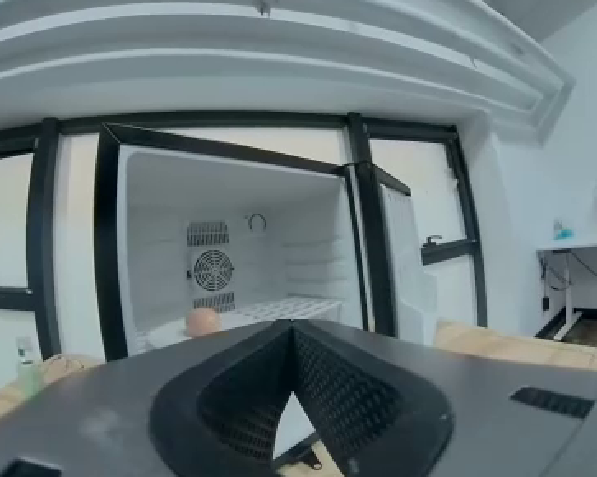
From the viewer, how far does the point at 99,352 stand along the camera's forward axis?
92.3 centimetres

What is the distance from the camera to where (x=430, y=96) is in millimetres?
1176

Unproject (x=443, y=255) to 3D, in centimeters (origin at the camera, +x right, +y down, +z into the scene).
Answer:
(92.8, 13.0, 150.1)

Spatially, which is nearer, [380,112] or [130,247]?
[130,247]

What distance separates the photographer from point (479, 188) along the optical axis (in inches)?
59.47

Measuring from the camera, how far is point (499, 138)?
53.75 inches

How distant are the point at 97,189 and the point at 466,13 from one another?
4.812ft

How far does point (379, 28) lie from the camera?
34.67 inches

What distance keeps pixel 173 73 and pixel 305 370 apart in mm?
1114

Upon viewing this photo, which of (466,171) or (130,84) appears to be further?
(466,171)

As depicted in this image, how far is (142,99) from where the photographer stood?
881mm

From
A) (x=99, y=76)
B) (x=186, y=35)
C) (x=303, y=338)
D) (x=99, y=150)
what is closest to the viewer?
(x=303, y=338)

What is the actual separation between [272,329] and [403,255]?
55.6 cm

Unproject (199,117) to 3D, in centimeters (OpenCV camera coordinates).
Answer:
(-48.8, -59.1, 107.7)

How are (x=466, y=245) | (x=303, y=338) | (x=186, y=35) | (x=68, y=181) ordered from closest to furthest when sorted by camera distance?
1. (x=303, y=338)
2. (x=186, y=35)
3. (x=68, y=181)
4. (x=466, y=245)

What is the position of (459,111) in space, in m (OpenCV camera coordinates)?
(1.069, -0.794, 1.338)

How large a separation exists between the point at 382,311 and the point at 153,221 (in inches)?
17.36

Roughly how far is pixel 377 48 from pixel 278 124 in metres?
0.650

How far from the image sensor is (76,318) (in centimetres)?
89.6

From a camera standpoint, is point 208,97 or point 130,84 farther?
point 208,97

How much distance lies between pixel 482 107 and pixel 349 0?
1.238 m

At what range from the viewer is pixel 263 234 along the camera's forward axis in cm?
56.9

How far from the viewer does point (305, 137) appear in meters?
1.285
